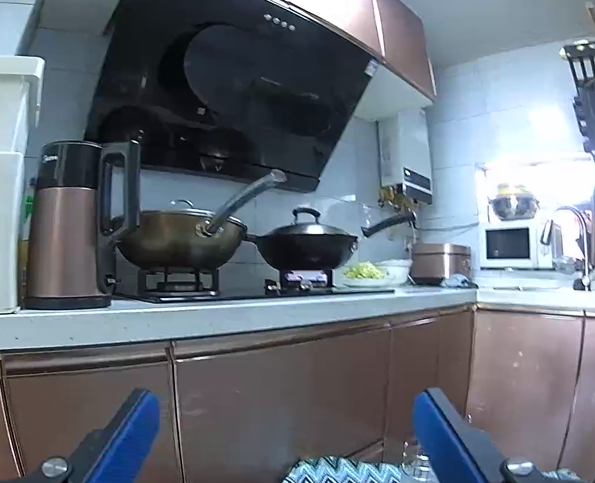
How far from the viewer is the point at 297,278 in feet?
3.549

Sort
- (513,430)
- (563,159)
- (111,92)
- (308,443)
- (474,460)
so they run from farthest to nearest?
(563,159) > (513,430) > (111,92) > (308,443) > (474,460)

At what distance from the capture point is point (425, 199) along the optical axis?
1888 millimetres

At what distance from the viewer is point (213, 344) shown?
1.779 feet

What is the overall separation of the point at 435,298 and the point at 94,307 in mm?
905

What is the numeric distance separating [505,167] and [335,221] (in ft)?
3.337

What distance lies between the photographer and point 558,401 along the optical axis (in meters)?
0.948

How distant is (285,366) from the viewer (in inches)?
25.09

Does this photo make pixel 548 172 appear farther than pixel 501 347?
Yes

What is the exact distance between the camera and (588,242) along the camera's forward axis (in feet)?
4.257

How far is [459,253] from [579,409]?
946 millimetres

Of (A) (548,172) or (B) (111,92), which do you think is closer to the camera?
(B) (111,92)

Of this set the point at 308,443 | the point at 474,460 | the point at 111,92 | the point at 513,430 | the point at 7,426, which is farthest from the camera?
the point at 513,430

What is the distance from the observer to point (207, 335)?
53.5 cm

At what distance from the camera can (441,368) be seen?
1061 millimetres

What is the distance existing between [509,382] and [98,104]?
1.602m

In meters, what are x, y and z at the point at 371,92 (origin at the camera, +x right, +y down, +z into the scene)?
(0.323, -0.662, 1.485)

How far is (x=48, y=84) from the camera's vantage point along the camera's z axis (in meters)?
0.834

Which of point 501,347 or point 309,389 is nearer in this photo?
point 309,389

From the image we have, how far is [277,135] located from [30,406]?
1.061m

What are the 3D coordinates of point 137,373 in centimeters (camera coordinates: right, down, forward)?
(-22.9, 18.3, 45.6)

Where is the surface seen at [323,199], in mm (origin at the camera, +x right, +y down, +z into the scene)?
(112, -180, 1556)

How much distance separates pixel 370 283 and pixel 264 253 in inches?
18.33
